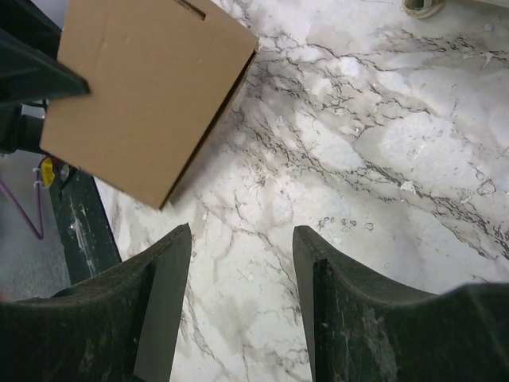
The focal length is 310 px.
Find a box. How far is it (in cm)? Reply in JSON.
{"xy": [163, 64], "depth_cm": 23.3}
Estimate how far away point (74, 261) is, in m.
0.484
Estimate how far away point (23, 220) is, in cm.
65.2
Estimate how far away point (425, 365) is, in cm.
4.4
